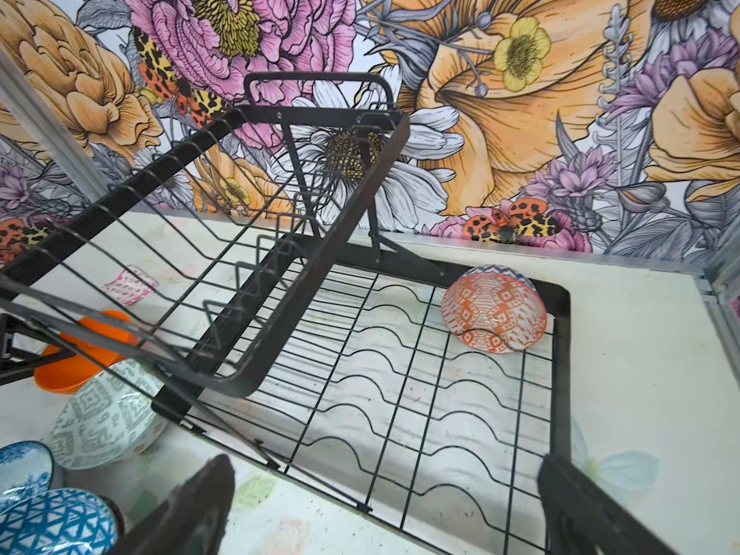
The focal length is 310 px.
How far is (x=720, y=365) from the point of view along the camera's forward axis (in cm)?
33.9

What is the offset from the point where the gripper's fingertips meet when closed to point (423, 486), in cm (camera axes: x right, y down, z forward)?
(4.9, 13.6, 20.0)

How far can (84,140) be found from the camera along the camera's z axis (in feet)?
2.271

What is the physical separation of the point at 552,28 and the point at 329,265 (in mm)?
360

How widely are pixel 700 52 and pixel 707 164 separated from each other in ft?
0.427

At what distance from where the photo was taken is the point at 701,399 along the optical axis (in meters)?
0.320

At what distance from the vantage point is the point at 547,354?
0.356 metres

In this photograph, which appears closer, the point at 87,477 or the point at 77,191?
the point at 87,477

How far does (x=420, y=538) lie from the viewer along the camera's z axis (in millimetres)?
271

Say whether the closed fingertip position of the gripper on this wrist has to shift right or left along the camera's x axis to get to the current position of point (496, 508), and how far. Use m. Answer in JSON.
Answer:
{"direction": "right", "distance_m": 0.114}

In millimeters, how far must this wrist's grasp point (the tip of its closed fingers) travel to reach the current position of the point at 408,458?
250

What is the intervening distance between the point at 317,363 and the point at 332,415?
0.072 m

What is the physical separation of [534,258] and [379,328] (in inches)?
10.97

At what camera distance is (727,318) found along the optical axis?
1.333 feet

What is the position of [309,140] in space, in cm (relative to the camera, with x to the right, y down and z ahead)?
(-9.6, -20.6, 52.3)

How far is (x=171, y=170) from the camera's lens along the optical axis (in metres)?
0.304

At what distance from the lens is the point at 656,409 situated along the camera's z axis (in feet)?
1.052

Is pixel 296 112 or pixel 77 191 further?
pixel 77 191

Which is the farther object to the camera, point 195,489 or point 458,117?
point 458,117

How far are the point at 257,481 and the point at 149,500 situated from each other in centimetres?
12.1

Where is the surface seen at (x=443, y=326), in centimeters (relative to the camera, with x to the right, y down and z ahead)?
(9.8, 6.1, 40.1)

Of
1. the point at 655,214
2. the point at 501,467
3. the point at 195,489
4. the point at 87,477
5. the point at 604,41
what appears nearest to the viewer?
the point at 195,489

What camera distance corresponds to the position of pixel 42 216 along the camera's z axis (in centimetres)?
68.7

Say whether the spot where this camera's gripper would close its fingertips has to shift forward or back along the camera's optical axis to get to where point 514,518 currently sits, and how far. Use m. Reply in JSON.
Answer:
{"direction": "forward", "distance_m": 0.172}

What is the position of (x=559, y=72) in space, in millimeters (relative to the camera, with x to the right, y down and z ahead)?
(220, -220, 357)

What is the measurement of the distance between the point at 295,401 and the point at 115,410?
9.51 inches

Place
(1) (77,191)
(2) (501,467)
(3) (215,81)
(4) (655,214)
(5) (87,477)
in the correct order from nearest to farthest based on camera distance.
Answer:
1. (2) (501,467)
2. (5) (87,477)
3. (4) (655,214)
4. (3) (215,81)
5. (1) (77,191)
